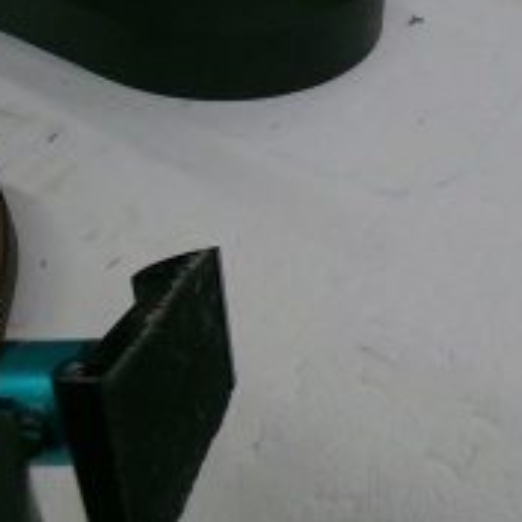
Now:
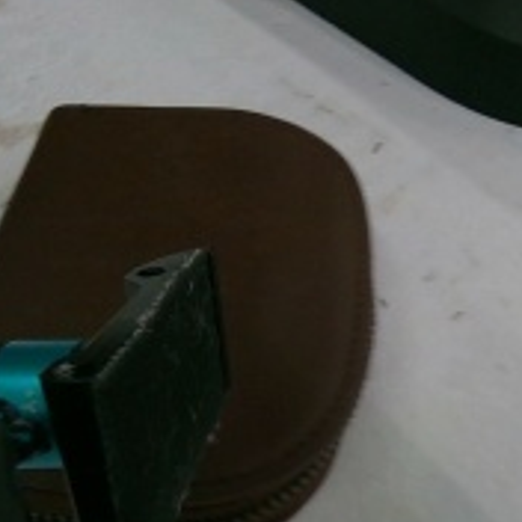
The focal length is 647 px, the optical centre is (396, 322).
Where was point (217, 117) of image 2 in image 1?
out of view
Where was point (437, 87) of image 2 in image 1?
[115, 77]
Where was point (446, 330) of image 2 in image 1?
[101, 276]
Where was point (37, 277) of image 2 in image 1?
out of view
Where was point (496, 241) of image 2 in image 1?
[159, 197]
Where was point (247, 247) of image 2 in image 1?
out of view
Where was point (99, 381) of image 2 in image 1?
on the gripper
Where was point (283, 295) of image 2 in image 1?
out of view
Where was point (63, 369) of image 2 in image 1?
on the gripper
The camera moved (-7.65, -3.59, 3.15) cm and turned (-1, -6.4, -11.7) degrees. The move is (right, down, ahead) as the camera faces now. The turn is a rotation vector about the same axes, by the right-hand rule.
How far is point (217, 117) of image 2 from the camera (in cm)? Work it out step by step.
Match in image 1: out of view, so can't triangulate
Depth by eye ≈ 16.8 cm
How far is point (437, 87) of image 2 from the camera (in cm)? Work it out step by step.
Match in image 1: (115, 77)
Lens distortion: small
Without the rotation = (115, 77) rotated by (1, 6.4, 11.7) degrees = (249, 30)
Parallax in x = 249 − 437 = -188 px
Pixels from centre = 249 − 396 = -147 px
Depth = (focal length × move right − pixels from centre × move ahead) ÷ parallax = (647 × (-7.65) − (-147) × 3.15) ÷ (-188) = (-4949.55 − (-463.05)) ÷ (-188) = -4486.5 ÷ (-188) = 23.9 cm
